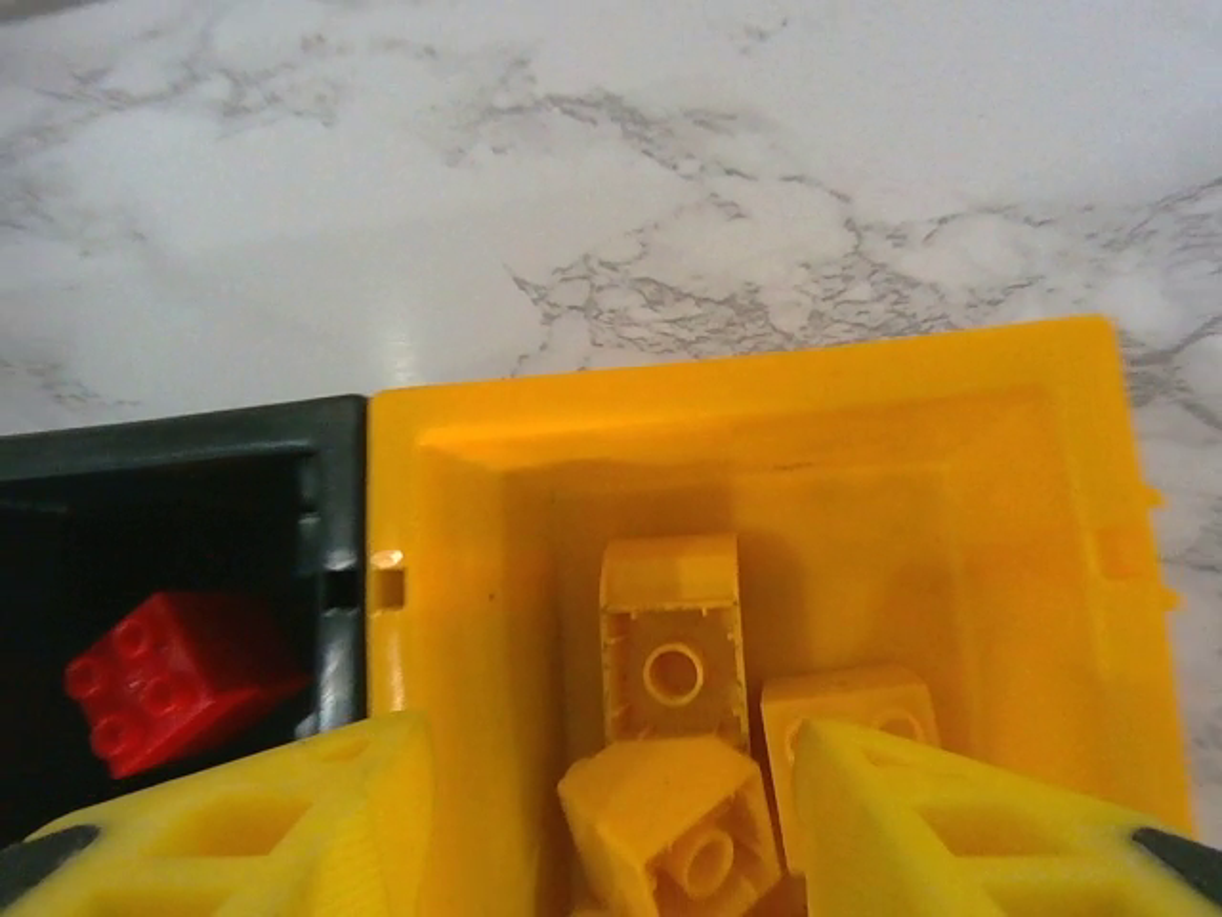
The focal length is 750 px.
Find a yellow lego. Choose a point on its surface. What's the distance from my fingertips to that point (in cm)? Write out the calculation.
Where the fingertips would meet: at (615, 754), depth ≈ 9.3 cm
Yellow lego: at (669, 812), depth ≈ 14.5 cm
Forward = object depth - fingertip depth = 14.5 - 9.3 = 5.2 cm
Right of the fingertips ≈ 1.1 cm
Down from the fingertips ≈ 3.1 cm
Total distance = sqrt(forward^2 + right^2 + down^2) = sqrt(5.2^2 + 1.1^2 + 3.1^2) = 6.2 cm
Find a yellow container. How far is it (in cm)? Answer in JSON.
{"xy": [936, 501], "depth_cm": 18.0}
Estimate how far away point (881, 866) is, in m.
0.065
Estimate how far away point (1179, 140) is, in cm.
18.1
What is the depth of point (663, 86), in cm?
21.5
